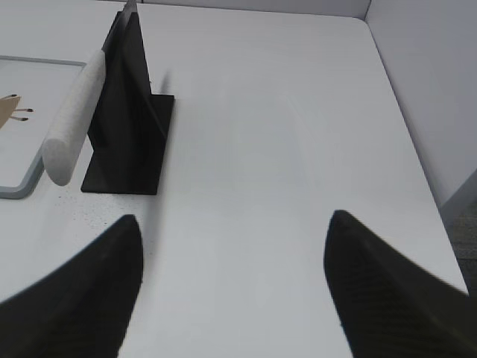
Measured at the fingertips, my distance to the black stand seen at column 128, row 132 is 28.7 cm.
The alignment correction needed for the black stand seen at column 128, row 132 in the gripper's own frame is 10.6 cm to the left and 5.2 cm down.
